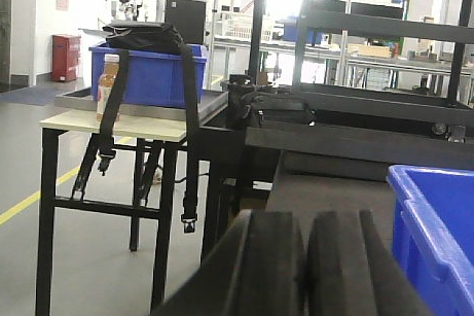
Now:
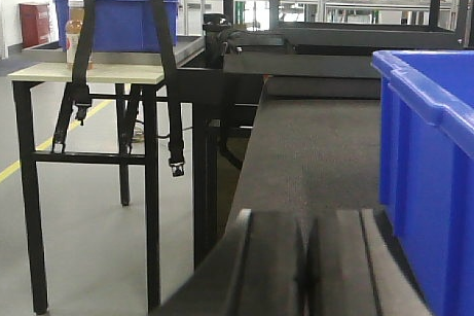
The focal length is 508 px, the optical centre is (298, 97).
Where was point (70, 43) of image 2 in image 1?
[101, 95]
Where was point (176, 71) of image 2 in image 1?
[198, 130]
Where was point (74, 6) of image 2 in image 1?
[110, 61]
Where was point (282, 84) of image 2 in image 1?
[300, 159]
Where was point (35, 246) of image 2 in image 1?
[43, 289]
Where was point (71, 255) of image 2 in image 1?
[75, 298]
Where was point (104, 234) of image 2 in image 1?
[110, 278]
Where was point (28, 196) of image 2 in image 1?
[43, 239]
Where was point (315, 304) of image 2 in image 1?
on the gripper
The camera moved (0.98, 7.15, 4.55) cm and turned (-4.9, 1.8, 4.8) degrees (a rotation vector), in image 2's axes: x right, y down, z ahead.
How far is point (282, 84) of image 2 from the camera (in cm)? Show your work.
Match in image 1: (300, 159)
Lens distortion: small
Corrected for the turn = (300, 159) rotated by (4.9, -1.8, -4.8) degrees = (287, 116)
Shift in y = 116 - 84 = 32 px
Pixels from centre = 116 - 97 = 19 px
Depth = (focal length * move down - pixels from centre * move ahead) / shift = (508 * 7.15 - 19 * 4.55) / 32 = (3632.2 - 86.45) / 32 = 3545.75 / 32 = 110.8 cm
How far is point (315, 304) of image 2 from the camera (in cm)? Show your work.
Match in image 1: it moves with the camera, so can't triangulate
Depth by eye: about 8.0 cm
